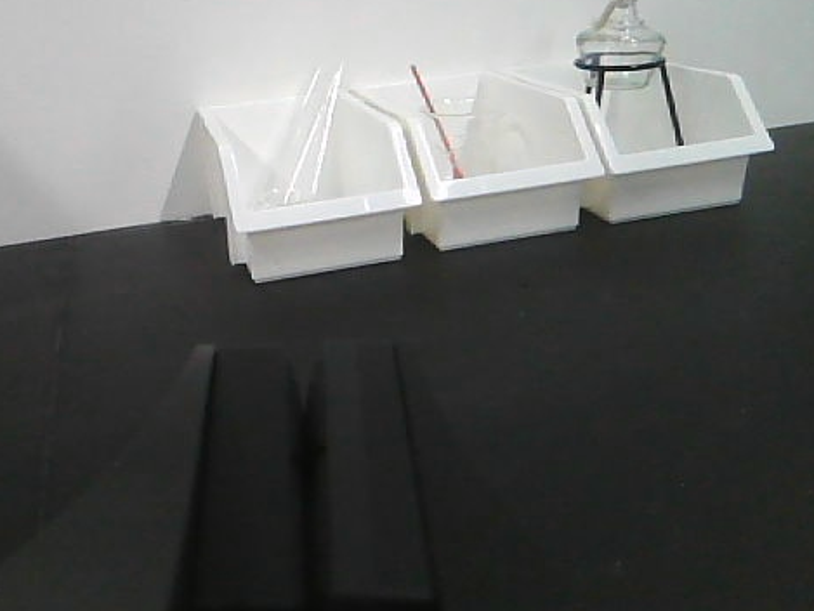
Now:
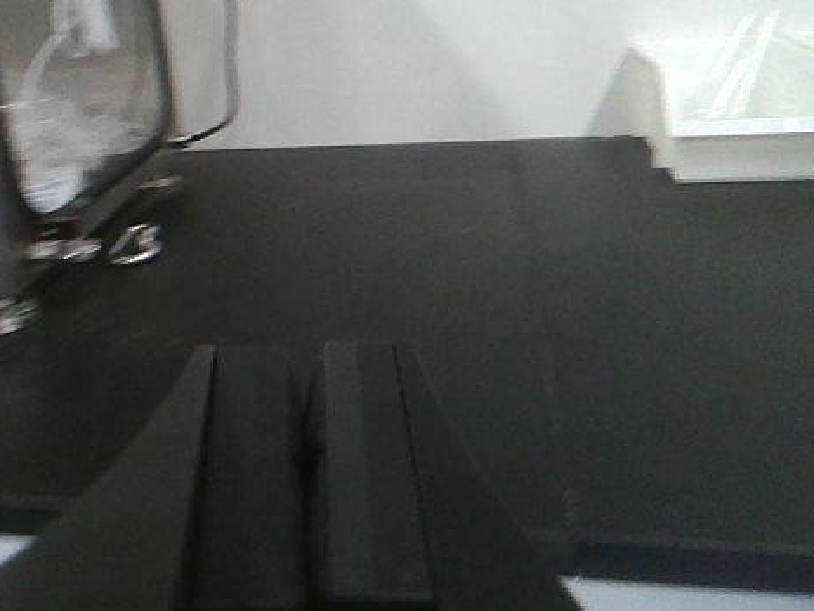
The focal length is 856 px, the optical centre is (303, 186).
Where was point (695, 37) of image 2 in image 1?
[262, 100]
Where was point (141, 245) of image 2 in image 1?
out of view
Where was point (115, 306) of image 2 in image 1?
out of view
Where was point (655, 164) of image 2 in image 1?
[231, 259]
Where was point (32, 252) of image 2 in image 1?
out of view
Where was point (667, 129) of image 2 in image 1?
[235, 221]
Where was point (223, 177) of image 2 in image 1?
out of view
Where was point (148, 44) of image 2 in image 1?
out of view
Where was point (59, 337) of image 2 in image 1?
out of view
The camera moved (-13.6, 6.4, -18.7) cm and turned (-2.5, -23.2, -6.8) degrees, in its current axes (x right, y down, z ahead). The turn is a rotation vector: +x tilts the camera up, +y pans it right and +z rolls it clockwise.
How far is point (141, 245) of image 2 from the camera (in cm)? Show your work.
Match in image 1: out of view, so can't triangulate
Estimated depth ≈ 78.7 cm
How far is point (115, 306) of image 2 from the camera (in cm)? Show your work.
Match in image 1: out of view, so can't triangulate
Estimated depth ≈ 68.2 cm
